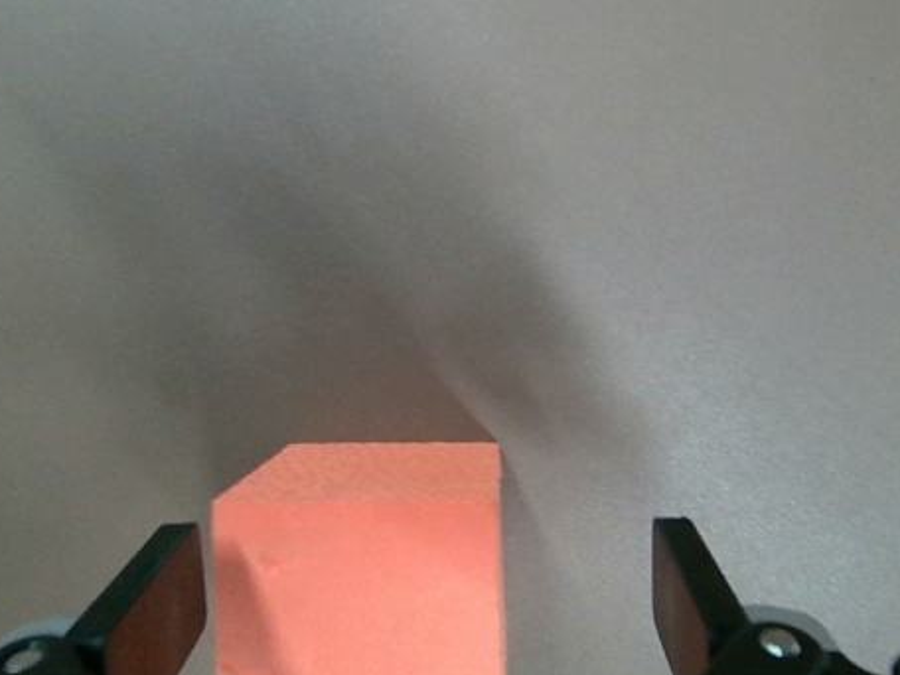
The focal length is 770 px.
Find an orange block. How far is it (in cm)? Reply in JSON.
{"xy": [360, 551], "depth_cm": 15.8}
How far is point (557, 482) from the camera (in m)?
0.212
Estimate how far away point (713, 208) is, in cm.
21.5
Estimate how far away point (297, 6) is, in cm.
22.2
